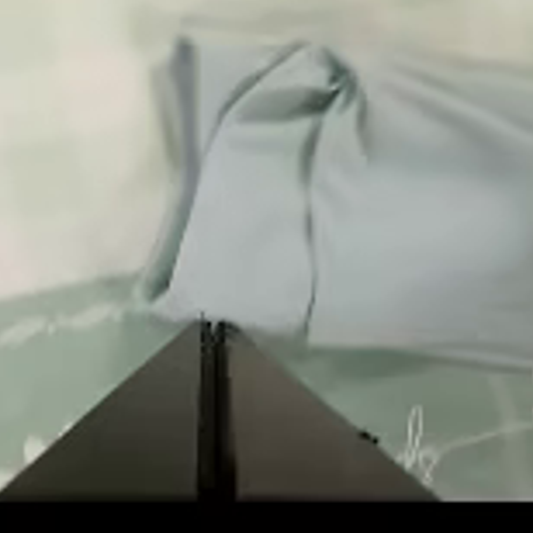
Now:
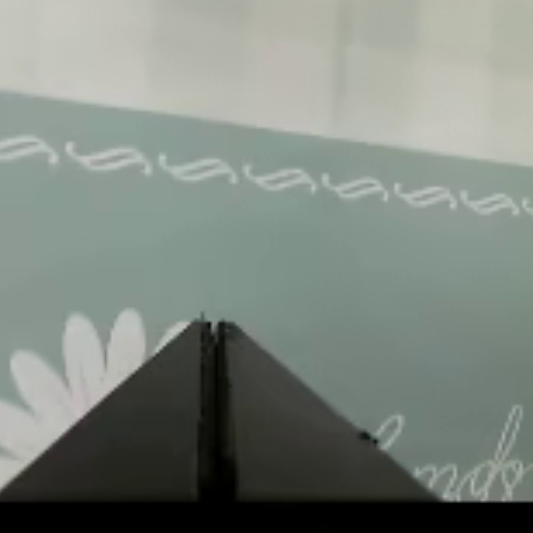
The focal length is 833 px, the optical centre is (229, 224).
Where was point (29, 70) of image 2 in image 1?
out of view
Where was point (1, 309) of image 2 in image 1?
out of view
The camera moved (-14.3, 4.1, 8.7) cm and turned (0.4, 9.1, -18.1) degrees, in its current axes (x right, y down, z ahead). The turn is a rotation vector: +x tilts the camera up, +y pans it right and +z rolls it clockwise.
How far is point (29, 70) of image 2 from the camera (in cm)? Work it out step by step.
In image 1: out of view, so can't triangulate
Estimated depth ≈ 29.0 cm
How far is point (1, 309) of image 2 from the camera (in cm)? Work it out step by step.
In image 1: out of view, so can't triangulate
Estimated depth ≈ 28.7 cm
